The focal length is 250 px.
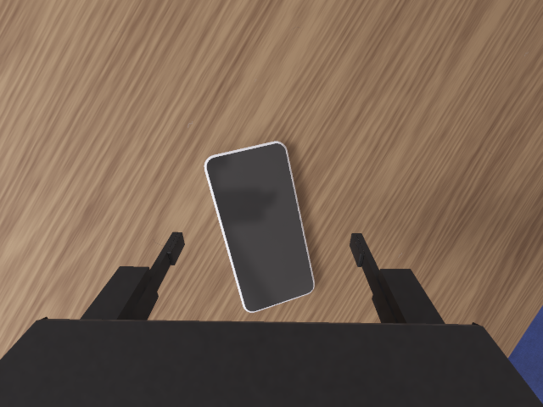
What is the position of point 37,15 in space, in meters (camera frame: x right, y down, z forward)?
(-0.171, -0.138, 0.186)

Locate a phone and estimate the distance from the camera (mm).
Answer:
(261,224), 240 mm

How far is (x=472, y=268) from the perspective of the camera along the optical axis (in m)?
0.315

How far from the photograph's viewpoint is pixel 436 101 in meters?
0.266

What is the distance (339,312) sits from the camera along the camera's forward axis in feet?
0.934

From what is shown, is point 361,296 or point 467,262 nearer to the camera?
point 361,296

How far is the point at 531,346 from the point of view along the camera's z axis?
135.7cm

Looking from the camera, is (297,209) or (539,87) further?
(539,87)

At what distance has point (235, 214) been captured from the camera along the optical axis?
233 millimetres

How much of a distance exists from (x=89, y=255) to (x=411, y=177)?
1.058 feet

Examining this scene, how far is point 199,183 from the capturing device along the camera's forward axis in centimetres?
23.0

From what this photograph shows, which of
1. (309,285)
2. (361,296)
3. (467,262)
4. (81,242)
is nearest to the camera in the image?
(81,242)

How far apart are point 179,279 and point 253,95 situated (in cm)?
18.3

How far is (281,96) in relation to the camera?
232mm

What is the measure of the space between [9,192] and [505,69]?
0.488 metres

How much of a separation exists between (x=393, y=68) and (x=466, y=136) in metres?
0.116

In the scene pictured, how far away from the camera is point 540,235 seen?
0.330 m

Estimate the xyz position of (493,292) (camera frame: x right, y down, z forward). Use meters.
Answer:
(0.288, 0.115, 0.329)
